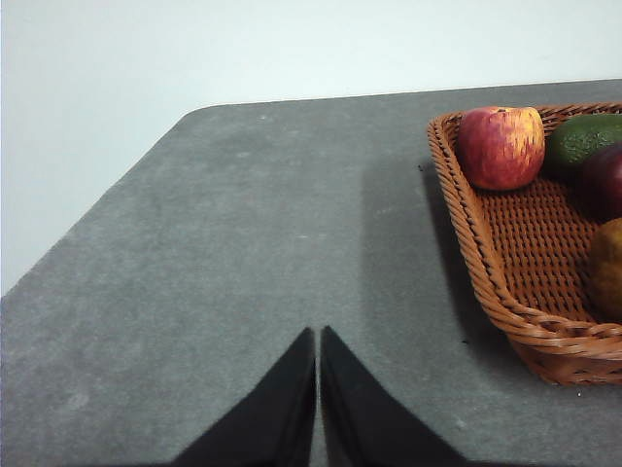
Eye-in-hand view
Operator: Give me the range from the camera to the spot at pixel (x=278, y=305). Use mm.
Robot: Somewhere near 309 mm.
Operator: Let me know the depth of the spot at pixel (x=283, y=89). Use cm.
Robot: The depth is 70.8 cm.
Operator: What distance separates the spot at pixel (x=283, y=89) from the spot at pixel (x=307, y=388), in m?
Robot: About 0.666 m, straight-line.
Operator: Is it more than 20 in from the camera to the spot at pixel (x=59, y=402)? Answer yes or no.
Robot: No
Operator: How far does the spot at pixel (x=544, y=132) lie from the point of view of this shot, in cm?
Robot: About 39.9 cm from the camera.
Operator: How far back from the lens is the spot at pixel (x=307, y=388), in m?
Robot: The spot at pixel (x=307, y=388) sits about 0.099 m away.
